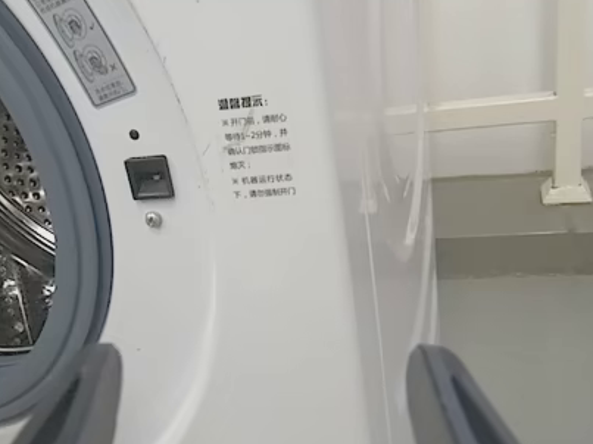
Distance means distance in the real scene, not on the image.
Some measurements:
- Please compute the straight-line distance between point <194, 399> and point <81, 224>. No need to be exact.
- 0.11 metres.
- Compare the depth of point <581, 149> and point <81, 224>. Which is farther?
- Point <581, 149>.
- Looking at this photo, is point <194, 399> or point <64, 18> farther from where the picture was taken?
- Point <194, 399>.
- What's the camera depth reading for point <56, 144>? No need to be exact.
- 0.34 metres.
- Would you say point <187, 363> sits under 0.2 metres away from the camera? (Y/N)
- N.
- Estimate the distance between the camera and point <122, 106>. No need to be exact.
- 0.32 metres.
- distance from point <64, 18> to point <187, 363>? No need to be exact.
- 0.18 metres.
